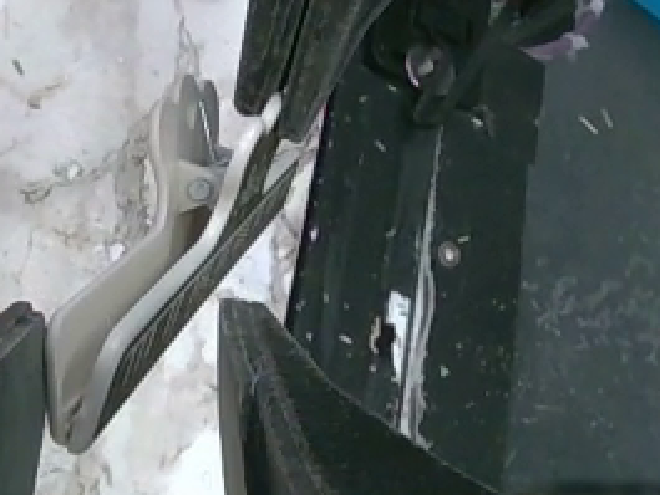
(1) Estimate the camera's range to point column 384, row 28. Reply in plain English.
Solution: The range from the camera to point column 384, row 28 is 0.503 metres.
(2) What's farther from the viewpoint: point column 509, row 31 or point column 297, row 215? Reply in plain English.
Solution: Of the pair point column 509, row 31 and point column 297, row 215, the one farther out is point column 509, row 31.
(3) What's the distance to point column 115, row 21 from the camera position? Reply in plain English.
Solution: The distance from the camera to point column 115, row 21 comes out to 0.425 metres.
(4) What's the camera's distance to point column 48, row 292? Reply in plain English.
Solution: Point column 48, row 292 sits 0.379 metres from the camera.
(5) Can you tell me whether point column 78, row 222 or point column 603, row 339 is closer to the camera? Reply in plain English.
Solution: Of the two, point column 78, row 222 and point column 603, row 339, the one nearest the camera is point column 78, row 222.
